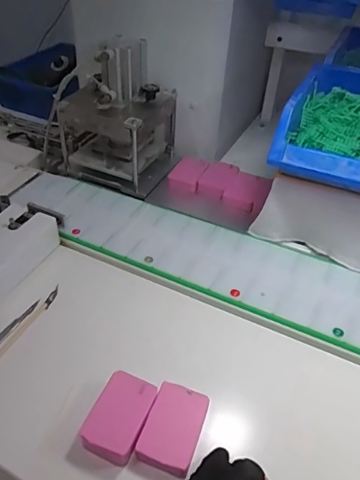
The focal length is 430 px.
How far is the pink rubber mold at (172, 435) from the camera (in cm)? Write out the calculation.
Endpoints: (188, 388), (157, 468)
Real span: about 7.6 cm
Apparent span = sqrt((188 - 157)^2 + (468 - 388)^2) = 86 px
Distance from the camera = focal length * real span / apparent span = 430 * 7.6 / 86 = 38.0 cm
